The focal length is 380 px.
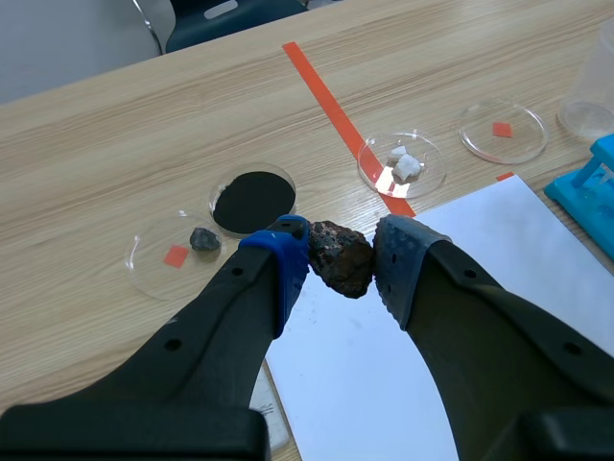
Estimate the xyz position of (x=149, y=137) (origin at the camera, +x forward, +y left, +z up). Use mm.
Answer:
(448, 192, 119)

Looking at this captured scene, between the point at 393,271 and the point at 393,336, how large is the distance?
190 mm

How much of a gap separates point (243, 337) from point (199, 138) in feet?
1.275

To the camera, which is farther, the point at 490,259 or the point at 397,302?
the point at 490,259

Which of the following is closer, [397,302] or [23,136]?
[397,302]

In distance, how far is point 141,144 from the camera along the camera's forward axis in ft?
1.453

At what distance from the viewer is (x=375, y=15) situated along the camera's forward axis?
547 millimetres

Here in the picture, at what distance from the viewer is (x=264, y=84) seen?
0.483 m

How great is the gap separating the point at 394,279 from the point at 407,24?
1.700 feet

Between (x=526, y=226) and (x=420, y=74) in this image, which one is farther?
(x=420, y=74)

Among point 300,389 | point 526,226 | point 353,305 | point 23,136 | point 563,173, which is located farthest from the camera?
point 23,136

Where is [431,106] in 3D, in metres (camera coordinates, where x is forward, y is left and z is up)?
(0.441, -0.142, 0.154)

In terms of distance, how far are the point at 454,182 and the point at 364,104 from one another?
150 mm

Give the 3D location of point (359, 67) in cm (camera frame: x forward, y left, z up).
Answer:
(48.8, -6.3, 22.0)

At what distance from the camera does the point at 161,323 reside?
0.325 metres

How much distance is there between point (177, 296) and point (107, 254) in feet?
0.300

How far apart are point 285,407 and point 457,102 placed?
380mm

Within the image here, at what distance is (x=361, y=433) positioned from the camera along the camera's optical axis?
27.2 cm

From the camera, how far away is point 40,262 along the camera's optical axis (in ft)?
1.206

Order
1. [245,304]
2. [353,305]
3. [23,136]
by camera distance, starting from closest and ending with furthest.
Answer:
[245,304], [353,305], [23,136]

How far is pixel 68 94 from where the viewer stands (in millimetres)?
504

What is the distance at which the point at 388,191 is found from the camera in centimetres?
38.0

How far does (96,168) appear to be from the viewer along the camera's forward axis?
42.8 cm
